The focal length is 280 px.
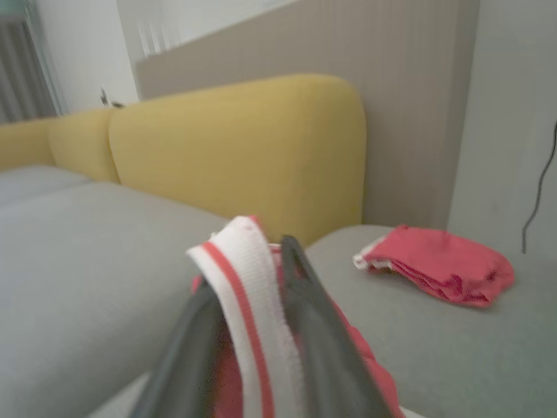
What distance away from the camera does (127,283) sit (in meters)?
0.476

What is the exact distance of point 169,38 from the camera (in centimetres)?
161.3

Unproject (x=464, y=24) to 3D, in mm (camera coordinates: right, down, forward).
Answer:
(435, -432, 690)

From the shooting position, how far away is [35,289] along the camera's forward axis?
1.529 feet

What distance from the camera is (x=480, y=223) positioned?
0.956 meters

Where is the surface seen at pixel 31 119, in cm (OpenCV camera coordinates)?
(-241.4, -88.5, 256.4)

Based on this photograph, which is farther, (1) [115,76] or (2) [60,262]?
(1) [115,76]

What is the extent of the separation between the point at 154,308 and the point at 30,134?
2378 mm

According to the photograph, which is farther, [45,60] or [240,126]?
[45,60]

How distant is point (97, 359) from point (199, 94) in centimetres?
75.1

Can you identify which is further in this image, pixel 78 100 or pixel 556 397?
pixel 78 100

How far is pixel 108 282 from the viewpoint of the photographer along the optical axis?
47.6 centimetres

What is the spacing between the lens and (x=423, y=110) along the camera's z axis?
0.736 metres

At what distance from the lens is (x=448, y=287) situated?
1.148 ft

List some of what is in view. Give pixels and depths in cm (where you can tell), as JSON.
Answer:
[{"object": "yellow backrest", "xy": [234, 151], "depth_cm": 74.0}, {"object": "wall cable", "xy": [553, 152]}]

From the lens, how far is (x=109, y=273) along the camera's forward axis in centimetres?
49.7

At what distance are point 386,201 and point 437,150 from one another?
0.191m

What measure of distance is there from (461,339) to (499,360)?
3.5 cm
